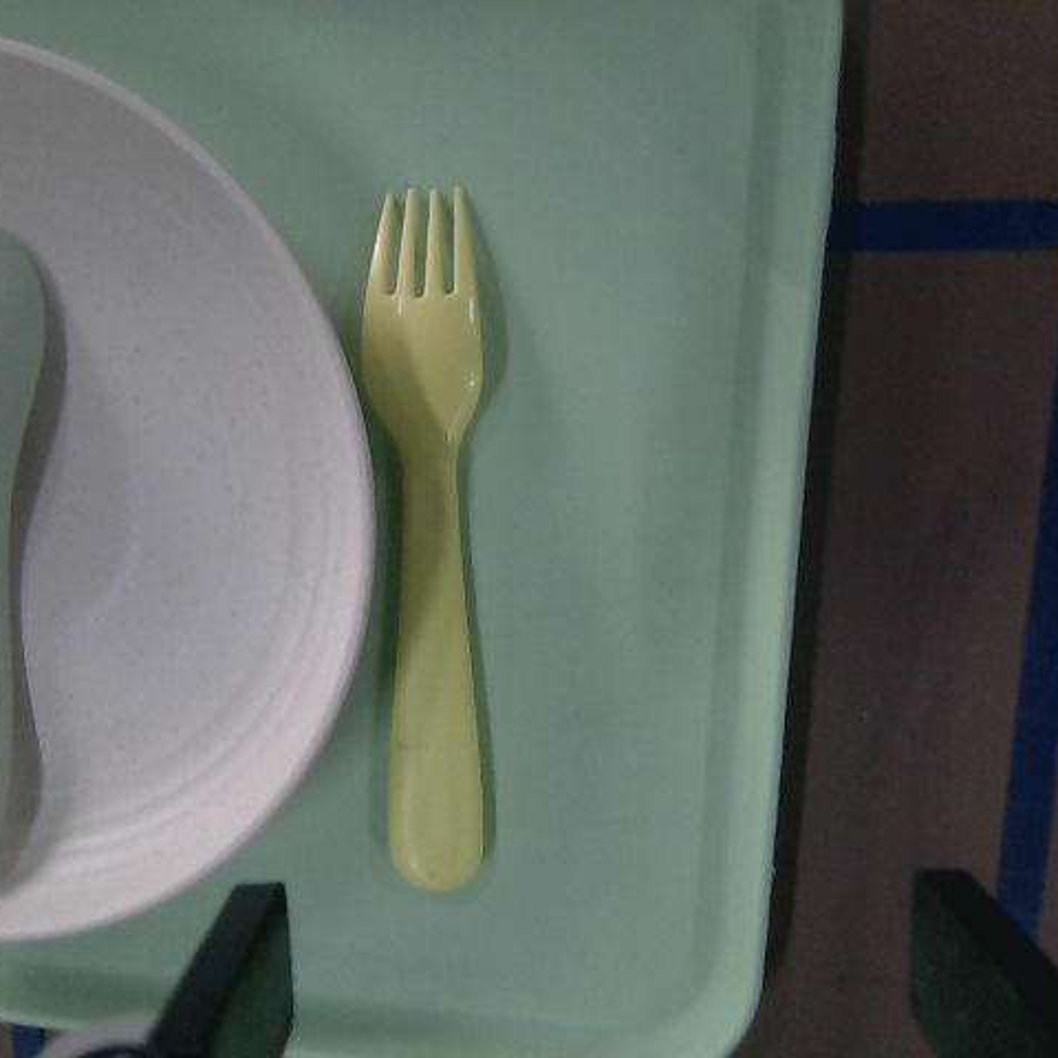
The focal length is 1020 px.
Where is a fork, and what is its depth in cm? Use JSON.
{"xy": [422, 347], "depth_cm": 21.2}
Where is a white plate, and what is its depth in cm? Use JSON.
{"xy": [197, 574], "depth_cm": 23.3}
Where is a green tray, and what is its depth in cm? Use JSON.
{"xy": [638, 144], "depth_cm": 21.0}
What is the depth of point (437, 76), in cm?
21.4
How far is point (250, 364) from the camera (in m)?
0.22
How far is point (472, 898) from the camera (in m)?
0.24
